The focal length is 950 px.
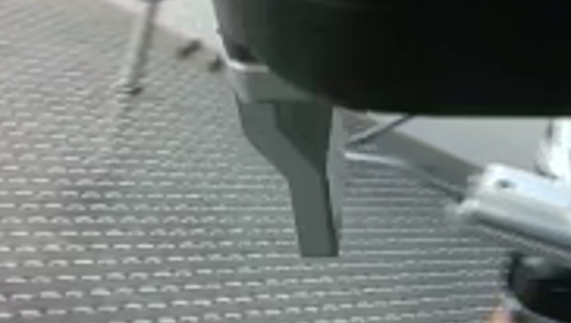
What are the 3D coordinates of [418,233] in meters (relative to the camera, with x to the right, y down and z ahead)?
(0.105, 0.057, 0.750)

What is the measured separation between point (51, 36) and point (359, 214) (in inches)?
11.96

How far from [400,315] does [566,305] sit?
167 millimetres

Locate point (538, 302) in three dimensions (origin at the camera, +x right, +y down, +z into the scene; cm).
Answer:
(13.4, 7.6, 49.6)

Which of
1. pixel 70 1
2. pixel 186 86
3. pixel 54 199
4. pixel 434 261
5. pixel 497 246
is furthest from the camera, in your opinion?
pixel 70 1

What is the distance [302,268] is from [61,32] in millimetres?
334

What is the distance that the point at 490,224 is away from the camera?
1.345 ft

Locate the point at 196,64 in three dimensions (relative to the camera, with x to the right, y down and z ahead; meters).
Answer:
(-0.080, -0.088, 0.893)

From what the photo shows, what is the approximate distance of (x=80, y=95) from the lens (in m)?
0.766

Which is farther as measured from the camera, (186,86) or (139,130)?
(186,86)

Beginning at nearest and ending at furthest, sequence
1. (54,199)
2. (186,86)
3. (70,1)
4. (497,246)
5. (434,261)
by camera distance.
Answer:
(54,199), (434,261), (497,246), (186,86), (70,1)

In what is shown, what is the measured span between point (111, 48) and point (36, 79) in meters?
0.108

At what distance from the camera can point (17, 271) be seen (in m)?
0.559

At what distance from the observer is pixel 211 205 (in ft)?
2.249

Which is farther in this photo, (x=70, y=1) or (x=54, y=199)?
(x=70, y=1)

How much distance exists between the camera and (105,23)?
2.954ft

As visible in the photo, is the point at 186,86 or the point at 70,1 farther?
the point at 70,1

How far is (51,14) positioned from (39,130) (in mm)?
209

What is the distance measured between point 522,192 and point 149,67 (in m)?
0.503

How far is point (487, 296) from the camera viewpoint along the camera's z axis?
2.285 ft

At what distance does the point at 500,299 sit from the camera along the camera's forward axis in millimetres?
699

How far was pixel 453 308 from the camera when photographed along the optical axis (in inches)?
26.26

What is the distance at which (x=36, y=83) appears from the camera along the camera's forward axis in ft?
2.491
